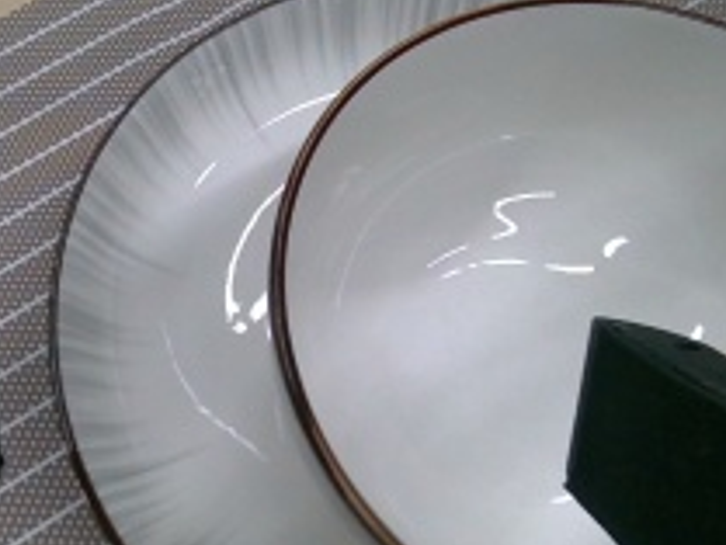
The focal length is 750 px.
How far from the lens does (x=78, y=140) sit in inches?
8.16

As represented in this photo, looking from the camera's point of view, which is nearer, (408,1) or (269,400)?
(269,400)

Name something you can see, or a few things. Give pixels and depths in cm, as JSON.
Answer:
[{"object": "bowl", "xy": [529, 293], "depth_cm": 20.2}]

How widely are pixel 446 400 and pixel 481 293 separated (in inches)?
1.18

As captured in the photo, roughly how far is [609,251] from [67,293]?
134 millimetres

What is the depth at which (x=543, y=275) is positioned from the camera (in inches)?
8.02

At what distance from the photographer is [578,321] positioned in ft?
0.66

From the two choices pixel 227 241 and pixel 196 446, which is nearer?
pixel 196 446

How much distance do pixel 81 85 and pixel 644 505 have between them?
7.30 inches

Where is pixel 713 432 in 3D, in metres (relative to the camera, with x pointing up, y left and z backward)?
(-0.017, -0.037, -0.088)

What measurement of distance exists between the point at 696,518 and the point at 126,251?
0.426ft

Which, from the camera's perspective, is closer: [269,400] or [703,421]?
[703,421]

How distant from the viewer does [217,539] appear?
6.15 inches

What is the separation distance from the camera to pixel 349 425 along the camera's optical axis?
0.583 feet

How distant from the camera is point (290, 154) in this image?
0.672ft

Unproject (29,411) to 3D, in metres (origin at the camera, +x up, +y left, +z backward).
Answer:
(-0.034, 0.082, -0.173)

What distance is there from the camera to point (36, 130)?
0.678 feet

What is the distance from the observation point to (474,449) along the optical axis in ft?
0.60
